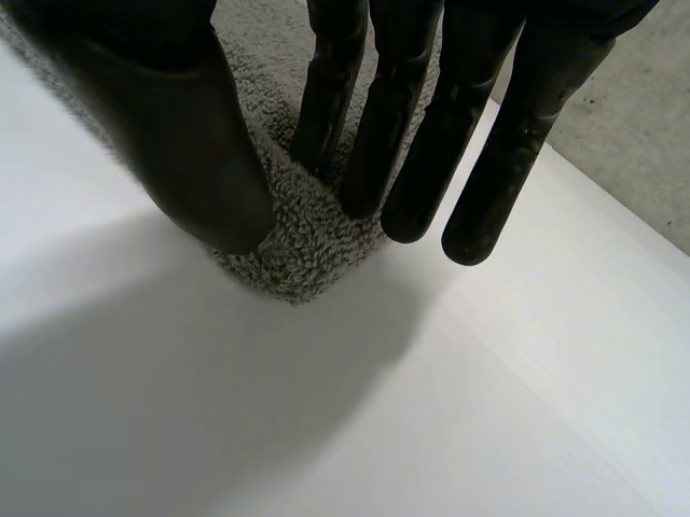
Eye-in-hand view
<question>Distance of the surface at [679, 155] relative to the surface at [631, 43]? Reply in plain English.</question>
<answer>That's roughly 15.8cm.</answer>
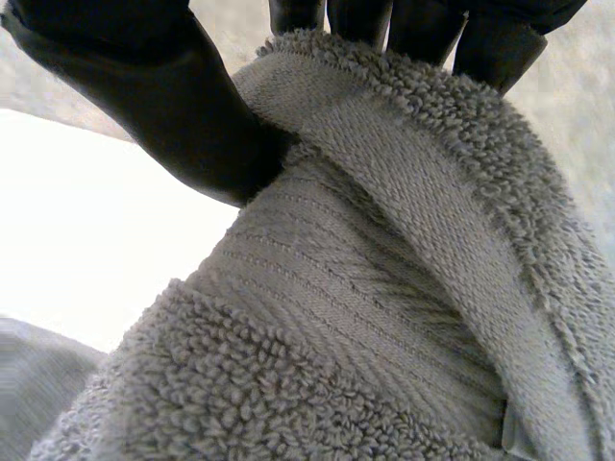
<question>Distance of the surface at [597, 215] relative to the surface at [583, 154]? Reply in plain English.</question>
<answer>That's roughly 8.5cm.</answer>
